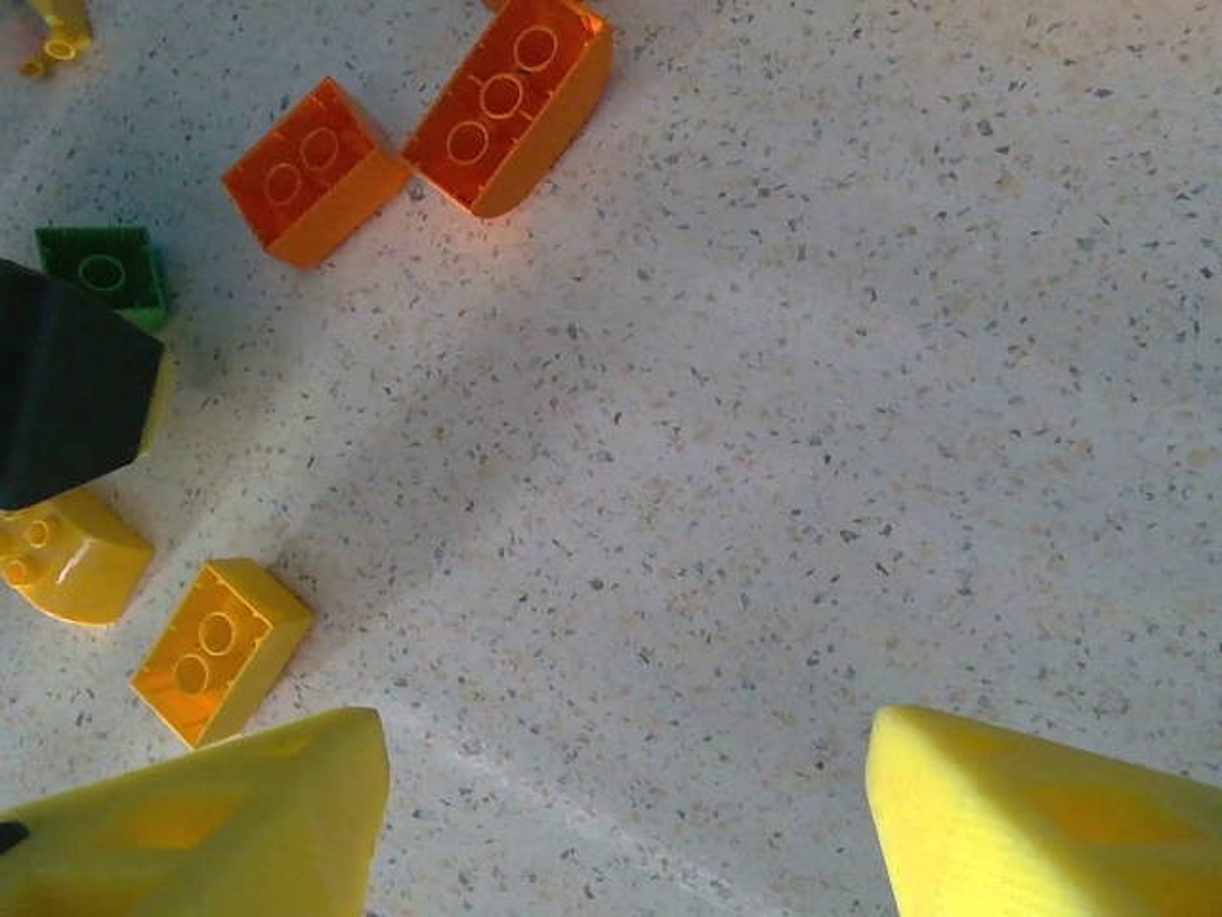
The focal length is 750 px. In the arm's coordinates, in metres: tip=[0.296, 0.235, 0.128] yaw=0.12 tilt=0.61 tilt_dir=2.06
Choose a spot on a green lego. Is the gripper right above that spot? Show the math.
Green lego: pixel (105, 274)
Where the gripper would land: (728, 634)
Error right in the image ≈ -0.203 m
Error up in the image ≈ 0.116 m
Image right, in the arm's axes = (cos(yaw), sin(yaw)) = (cos(0.12), sin(0.12)) = (0.993, 0.120)
Image up, in the arm's axes = (-sin(yaw), cos(yaw)) = (-0.120, 0.993)
Move = error right × image right + error up × image up = -0.203 × (0.993, 0.120) + 0.116 × (-0.120, 0.993) = (-0.215, 0.091) m
Target = tip + move = (0.296, 0.235) + (-0.215, 0.091) = (0.081, 0.326) m
Length of the move = √((-0.215)² + 0.091²) = 0.233 m
Lined up (within 0.02 m)? 0.233 ≥ 0.02, so no
